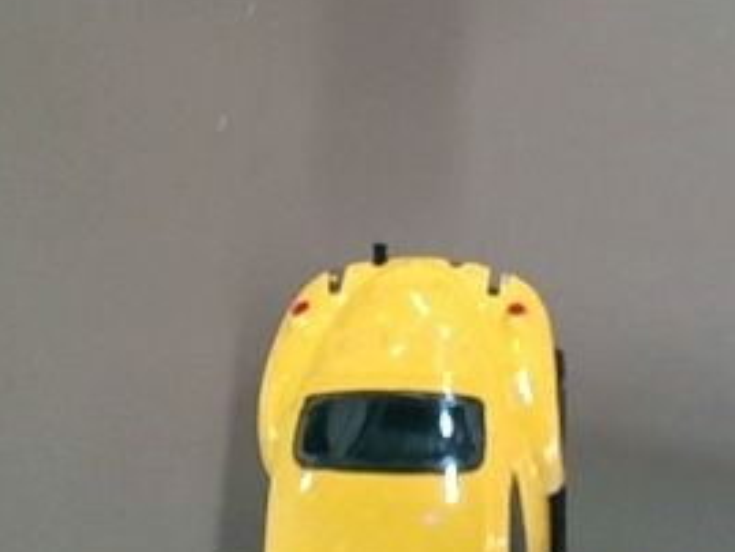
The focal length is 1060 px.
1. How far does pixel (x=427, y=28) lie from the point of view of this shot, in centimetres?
About 36.7 cm.
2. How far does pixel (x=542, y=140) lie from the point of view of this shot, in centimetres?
About 36.2 cm.
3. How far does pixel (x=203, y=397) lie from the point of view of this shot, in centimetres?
About 40.1 cm.
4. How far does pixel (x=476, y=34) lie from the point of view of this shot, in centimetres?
About 36.3 cm.
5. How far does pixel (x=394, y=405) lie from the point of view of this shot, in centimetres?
About 14.3 cm.
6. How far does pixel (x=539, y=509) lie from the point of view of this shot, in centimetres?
About 14.8 cm.
